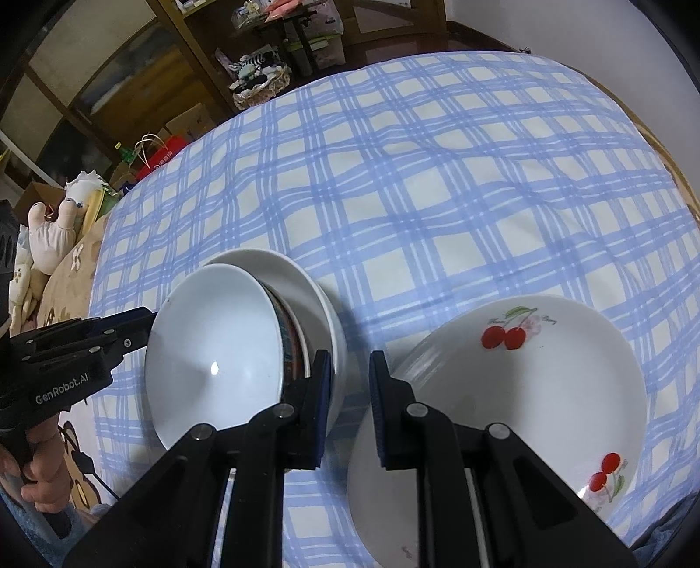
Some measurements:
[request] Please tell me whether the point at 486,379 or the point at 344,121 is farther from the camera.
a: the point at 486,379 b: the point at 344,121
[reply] b: the point at 344,121
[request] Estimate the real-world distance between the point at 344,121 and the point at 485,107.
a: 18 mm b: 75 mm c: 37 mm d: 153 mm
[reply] d: 153 mm
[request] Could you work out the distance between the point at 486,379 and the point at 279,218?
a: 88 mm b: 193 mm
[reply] b: 193 mm
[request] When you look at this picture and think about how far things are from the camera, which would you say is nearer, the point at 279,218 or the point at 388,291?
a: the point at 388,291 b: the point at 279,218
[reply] a: the point at 388,291
